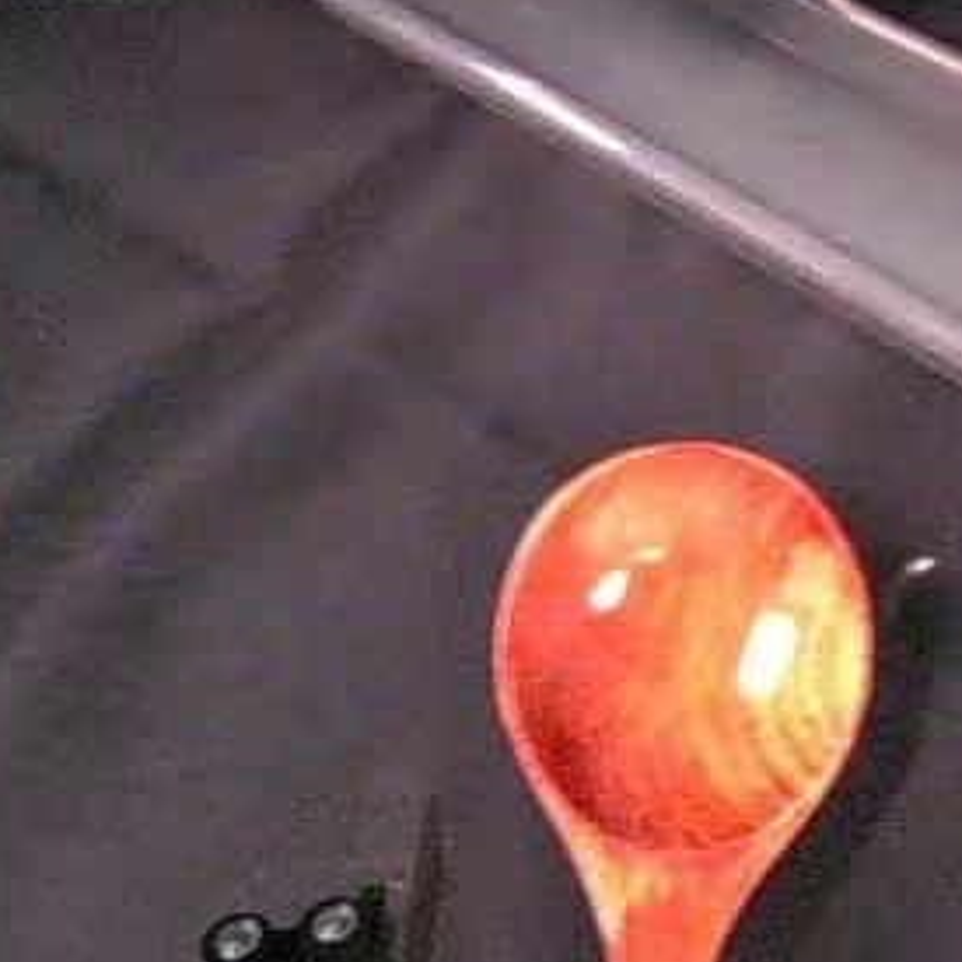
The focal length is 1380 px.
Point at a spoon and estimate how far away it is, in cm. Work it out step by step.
Pixel: (683, 631)
Edges: (541, 801), (866, 701)
Size in pixels = √((866 − 541)² + (801 − 701)²) = 340 px
Real size ≈ 5.4 cm
Distance = focal length × real size / size in pixels = 1380 × 5.4 / 340 = 21.9 cm
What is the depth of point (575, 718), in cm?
22.7
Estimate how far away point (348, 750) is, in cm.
24.4
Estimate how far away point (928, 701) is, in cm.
24.5
